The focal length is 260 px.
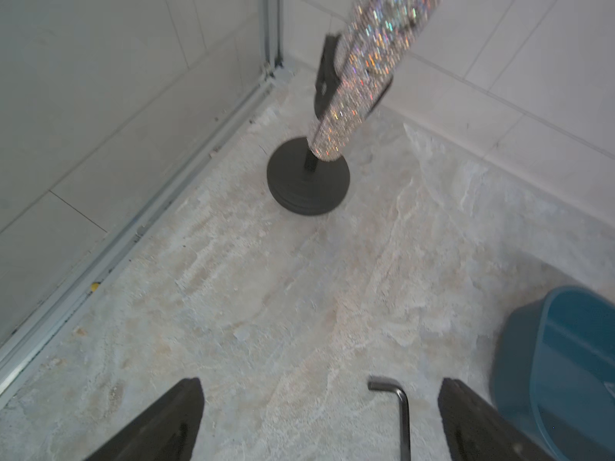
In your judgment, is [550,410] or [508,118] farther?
[508,118]

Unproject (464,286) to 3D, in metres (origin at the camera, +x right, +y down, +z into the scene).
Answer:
(0.195, 0.066, 0.307)

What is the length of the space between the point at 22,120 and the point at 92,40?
3.43 inches

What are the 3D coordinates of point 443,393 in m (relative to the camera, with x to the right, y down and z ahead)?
(0.048, 0.054, 0.086)

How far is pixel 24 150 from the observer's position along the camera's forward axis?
24.0 centimetres

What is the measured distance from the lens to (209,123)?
414mm

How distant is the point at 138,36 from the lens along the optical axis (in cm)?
27.9

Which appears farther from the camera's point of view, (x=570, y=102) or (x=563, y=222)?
(x=563, y=222)

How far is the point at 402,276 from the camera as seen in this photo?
30.6cm

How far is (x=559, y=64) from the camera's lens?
0.974 ft

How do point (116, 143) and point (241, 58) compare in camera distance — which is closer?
point (116, 143)

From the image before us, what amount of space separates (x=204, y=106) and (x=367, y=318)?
356 mm

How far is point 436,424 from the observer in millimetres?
244

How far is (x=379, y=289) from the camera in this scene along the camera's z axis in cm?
29.7

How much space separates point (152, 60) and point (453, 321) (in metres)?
0.44

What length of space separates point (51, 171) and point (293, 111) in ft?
0.94

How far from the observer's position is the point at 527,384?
21.1 centimetres

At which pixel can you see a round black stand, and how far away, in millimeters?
(308, 175), 333 millimeters
